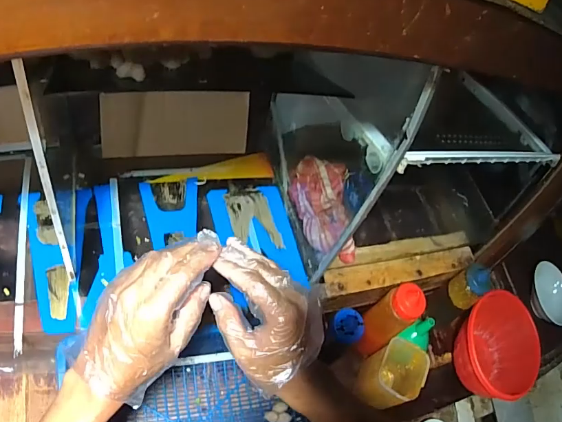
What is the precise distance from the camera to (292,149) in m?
0.849

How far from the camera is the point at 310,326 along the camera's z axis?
0.390m

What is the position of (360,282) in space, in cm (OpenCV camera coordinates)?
(13.8, 11.5, 70.4)

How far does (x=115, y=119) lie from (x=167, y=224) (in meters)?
0.209

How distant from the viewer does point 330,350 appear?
2.291ft

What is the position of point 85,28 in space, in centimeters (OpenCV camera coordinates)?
(-10.4, -10.7, 20.9)

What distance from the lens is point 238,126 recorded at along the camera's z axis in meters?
0.771

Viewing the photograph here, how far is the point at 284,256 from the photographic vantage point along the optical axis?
694 mm

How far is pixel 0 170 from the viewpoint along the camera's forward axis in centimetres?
65.7

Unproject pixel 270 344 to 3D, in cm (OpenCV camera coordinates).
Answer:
(-0.5, 11.6, 36.3)

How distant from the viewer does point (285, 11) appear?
0.816 ft

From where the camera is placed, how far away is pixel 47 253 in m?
0.567

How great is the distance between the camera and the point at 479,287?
28.75 inches

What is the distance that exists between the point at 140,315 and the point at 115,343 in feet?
0.115

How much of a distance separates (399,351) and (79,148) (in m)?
0.677

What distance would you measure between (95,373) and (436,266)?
0.651 m
